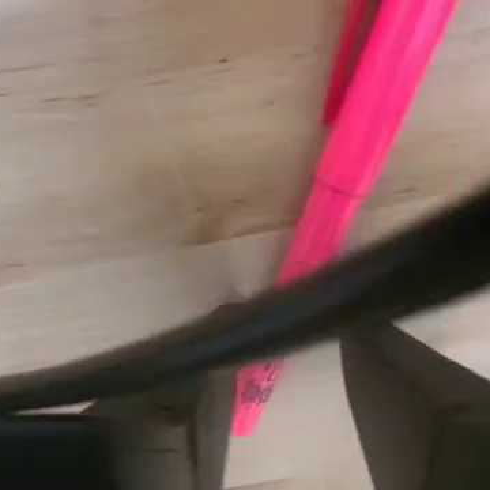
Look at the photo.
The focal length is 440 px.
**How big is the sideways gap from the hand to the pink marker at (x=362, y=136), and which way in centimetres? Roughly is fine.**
Right by 1 centimetre.

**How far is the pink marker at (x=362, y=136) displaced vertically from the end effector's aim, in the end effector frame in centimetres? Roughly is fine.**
Up by 5 centimetres.

